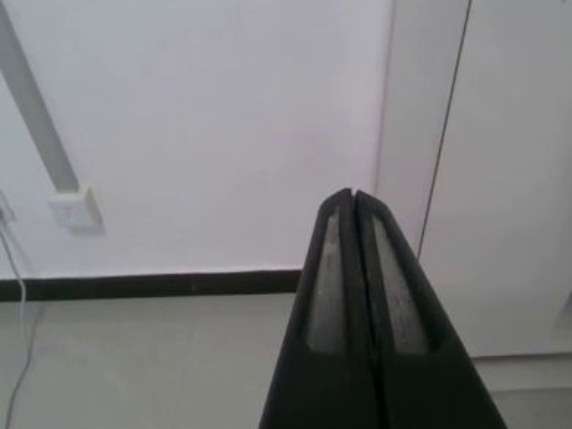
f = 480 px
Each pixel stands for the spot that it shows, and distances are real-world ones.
Euclidean the spot at pixel (22, 315)–the spot at pixel (565, 242): 84.8 centimetres.
depth at the spot at pixel (565, 242): 49.7 centimetres.
the spot at pixel (522, 103) depth estimate: 38.6 centimetres.
farther target (the spot at pixel (348, 154), the spot at pixel (22, 315)): The spot at pixel (22, 315).
the spot at pixel (41, 378) depth from viewpoint: 77.0 centimetres.
